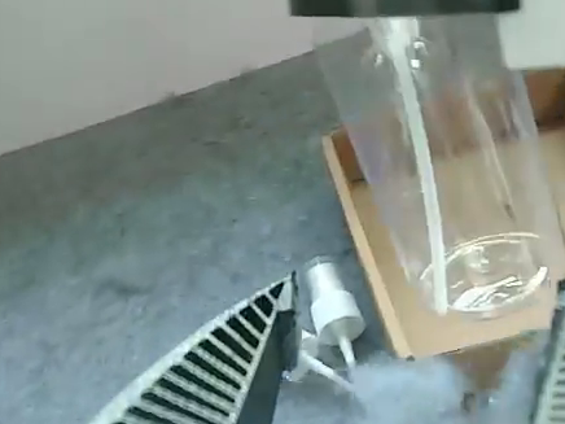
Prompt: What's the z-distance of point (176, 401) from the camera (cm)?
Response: roughly 9.7 cm

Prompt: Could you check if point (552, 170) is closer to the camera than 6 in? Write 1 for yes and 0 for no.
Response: 0

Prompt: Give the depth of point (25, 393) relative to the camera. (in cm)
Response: roughly 30.8 cm

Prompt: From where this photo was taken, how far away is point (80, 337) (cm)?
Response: roughly 32.3 cm

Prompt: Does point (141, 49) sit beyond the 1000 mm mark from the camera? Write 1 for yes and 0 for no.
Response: 0

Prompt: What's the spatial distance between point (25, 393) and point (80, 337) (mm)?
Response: roughly 37 mm

